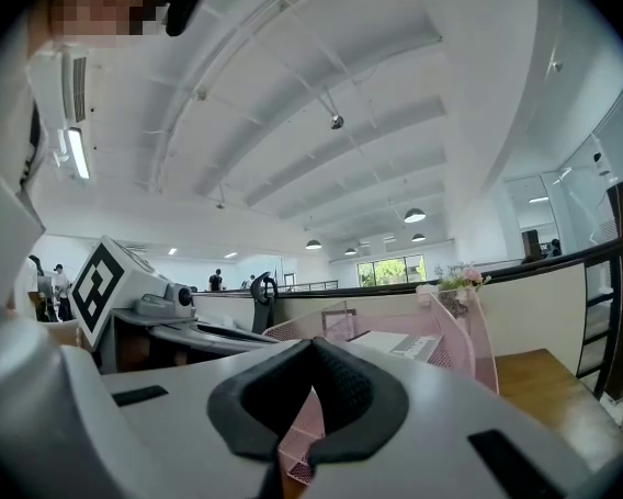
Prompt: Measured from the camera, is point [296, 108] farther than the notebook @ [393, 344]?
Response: Yes.

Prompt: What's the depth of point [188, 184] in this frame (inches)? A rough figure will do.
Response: Around 130 inches.

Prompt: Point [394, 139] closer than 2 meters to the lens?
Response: No.

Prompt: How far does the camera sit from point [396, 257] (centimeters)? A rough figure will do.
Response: 514 centimeters.

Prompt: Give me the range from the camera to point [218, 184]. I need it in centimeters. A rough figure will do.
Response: I'd say 337 centimeters.

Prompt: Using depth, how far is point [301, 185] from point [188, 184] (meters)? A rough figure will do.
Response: Around 2.81 meters.

